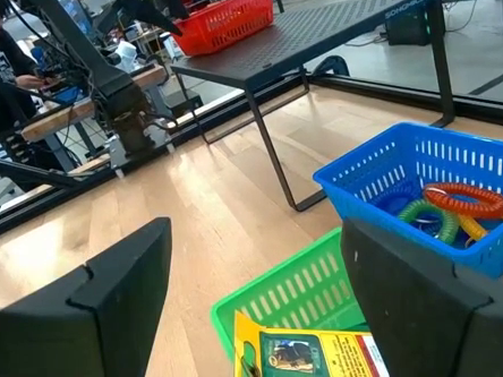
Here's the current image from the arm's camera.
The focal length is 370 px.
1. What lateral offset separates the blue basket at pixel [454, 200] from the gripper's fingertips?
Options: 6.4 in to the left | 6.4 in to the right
6.4 in to the right
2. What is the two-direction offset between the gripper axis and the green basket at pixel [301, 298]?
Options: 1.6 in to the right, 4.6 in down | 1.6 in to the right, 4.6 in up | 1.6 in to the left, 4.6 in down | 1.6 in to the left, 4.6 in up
1.6 in to the right, 4.6 in down
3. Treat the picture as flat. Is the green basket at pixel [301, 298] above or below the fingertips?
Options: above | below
below
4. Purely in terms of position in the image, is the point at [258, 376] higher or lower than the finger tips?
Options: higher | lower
lower
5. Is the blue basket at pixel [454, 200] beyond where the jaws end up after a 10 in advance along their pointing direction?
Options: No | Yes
No
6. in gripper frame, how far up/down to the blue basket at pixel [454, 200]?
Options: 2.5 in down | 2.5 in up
2.5 in down
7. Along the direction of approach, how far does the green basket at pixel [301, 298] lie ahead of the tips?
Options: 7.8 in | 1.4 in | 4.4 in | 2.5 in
4.4 in
